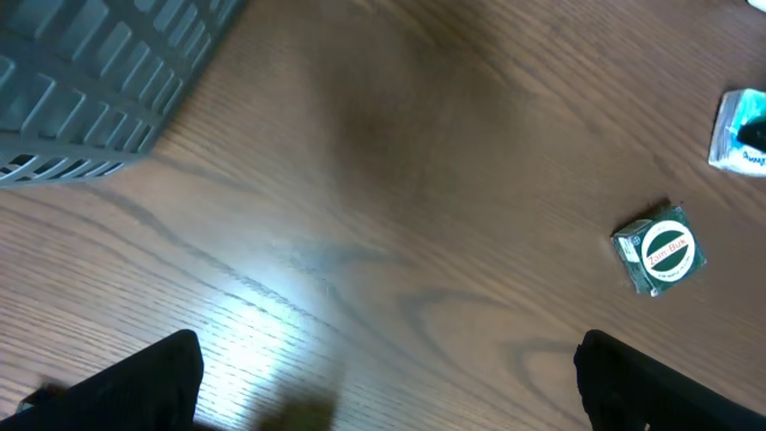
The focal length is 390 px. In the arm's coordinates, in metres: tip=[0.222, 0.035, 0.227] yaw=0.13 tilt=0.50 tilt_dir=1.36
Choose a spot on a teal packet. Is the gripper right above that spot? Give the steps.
Teal packet: at (735, 157)
Where the gripper would land: (335, 258)
Gap right in the picture: about 0.373 m
Gap up in the picture: about 0.094 m
Picture right, in the arm's axes = (cos(yaw), sin(yaw)) = (cos(0.13), sin(0.13)) = (0.992, 0.130)
Picture up, in the arm's axes = (-sin(yaw), cos(yaw)) = (-0.130, 0.992)
Move = gap right * picture right + gap up * picture up = 0.373 * (0.992, 0.130) + 0.094 * (-0.130, 0.992) = (0.358, 0.142) m
Goal = tip + move = (0.222, 0.035) + (0.358, 0.142) = (0.580, 0.177) m
Length of the move = sqrt(0.358^2 + 0.142^2) = 0.385 m
Lined up (within 0.02 m)? 0.385 >= 0.02, so no
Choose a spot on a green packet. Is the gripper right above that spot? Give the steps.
Green packet: at (661, 253)
Where the gripper would land: (335, 258)
Gap right in the picture: about 0.293 m
Gap up in the picture: about 0.004 m
Picture right, in the arm's axes = (cos(yaw), sin(yaw)) = (cos(0.13), sin(0.13)) = (0.992, 0.130)
Picture up, in the arm's axes = (-sin(yaw), cos(yaw)) = (-0.130, 0.992)
Move = gap right * picture right + gap up * picture up = 0.293 * (0.992, 0.130) + 0.004 * (-0.130, 0.992) = (0.290, 0.042) m
Goal = tip + move = (0.222, 0.035) + (0.290, 0.042) = (0.512, 0.077) m
Length of the move = sqrt(0.290^2 + 0.042^2) = 0.293 m
Lined up (within 0.02 m)? 0.293 >= 0.02, so no
